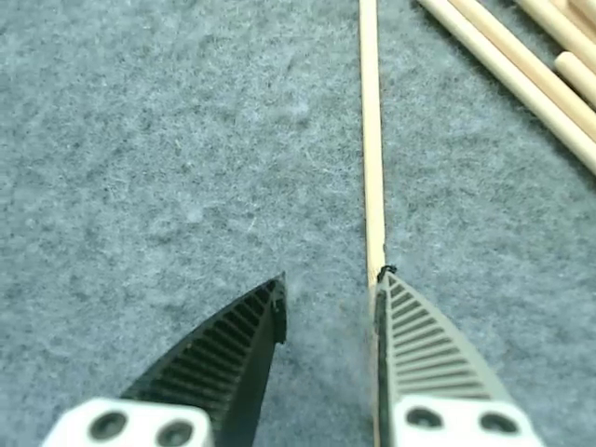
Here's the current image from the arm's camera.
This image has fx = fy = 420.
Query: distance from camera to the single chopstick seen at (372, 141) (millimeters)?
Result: 136 mm.
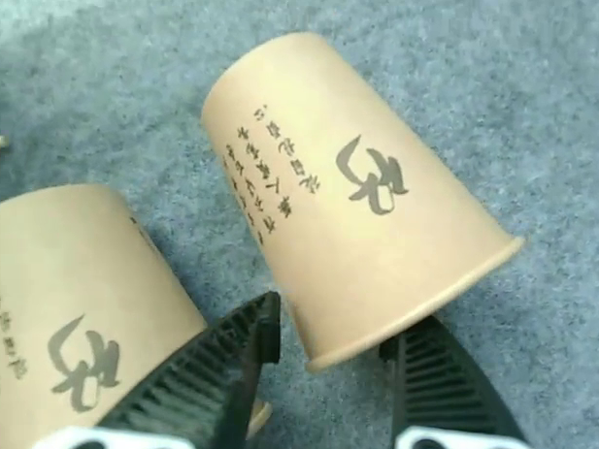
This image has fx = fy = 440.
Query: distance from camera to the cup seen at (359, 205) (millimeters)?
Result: 111 mm.
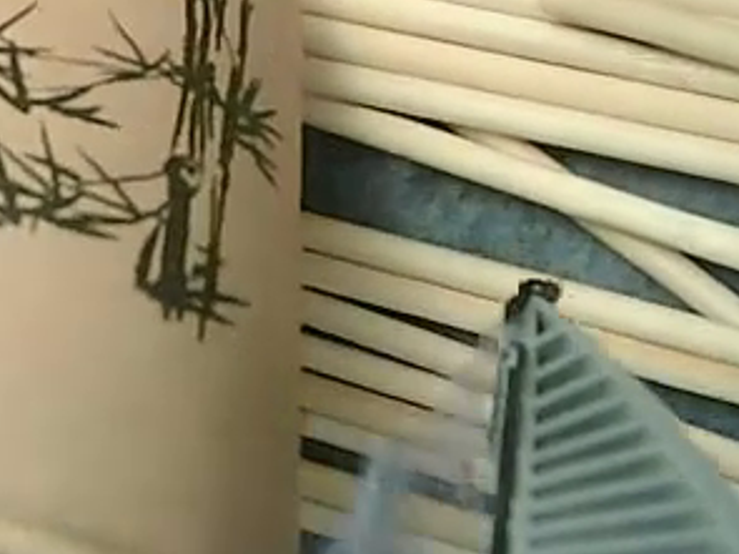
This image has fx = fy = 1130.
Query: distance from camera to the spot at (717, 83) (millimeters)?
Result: 166 mm.
